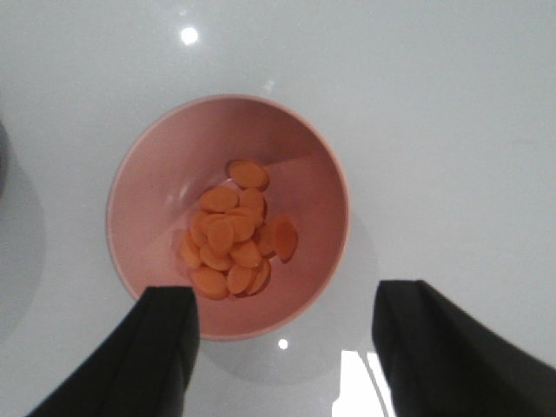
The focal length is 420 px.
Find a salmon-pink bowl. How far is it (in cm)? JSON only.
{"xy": [180, 156], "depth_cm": 27.8}
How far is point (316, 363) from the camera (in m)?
0.284
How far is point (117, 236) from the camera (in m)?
0.255
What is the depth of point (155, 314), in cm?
9.5
